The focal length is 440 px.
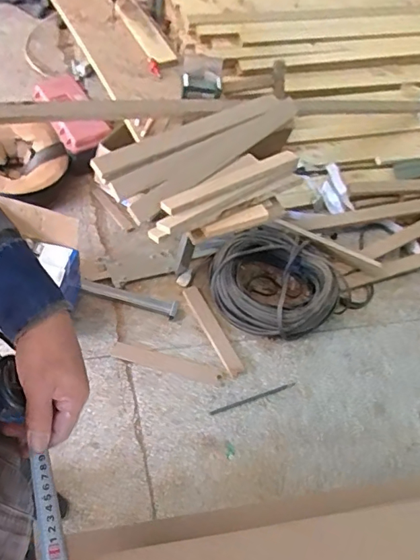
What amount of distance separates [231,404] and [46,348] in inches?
48.84

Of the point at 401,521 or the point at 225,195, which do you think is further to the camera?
the point at 225,195

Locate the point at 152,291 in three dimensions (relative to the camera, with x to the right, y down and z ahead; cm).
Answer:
(-23.0, 5.9, 172.4)

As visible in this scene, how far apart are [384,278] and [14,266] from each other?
5.887 ft

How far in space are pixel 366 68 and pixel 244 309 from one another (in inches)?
57.32

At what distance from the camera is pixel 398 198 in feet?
7.138

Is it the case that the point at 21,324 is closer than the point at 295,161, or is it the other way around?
the point at 21,324

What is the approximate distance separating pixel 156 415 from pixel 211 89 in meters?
1.037

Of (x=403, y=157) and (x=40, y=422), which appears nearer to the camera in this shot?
(x=40, y=422)

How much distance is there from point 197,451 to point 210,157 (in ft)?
2.972

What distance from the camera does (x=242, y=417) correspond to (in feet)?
4.959

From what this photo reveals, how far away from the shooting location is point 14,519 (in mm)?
418

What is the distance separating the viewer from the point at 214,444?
142.9 cm

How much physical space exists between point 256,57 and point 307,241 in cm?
98.2

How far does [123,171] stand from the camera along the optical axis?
1.348 m

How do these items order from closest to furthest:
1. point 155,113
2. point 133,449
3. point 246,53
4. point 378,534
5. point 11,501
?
1. point 378,534
2. point 11,501
3. point 133,449
4. point 155,113
5. point 246,53

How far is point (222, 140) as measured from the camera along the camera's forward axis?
5.144ft

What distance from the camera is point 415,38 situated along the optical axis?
267.7cm

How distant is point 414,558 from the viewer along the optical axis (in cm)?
34.9

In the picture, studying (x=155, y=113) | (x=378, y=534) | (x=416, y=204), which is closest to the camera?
(x=378, y=534)

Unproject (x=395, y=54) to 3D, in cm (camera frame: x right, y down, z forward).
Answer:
(77.1, -92.9, 265.6)

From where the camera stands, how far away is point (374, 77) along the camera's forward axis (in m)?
2.567

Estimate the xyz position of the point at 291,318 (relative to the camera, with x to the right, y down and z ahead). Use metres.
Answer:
(0.260, 0.158, 1.658)
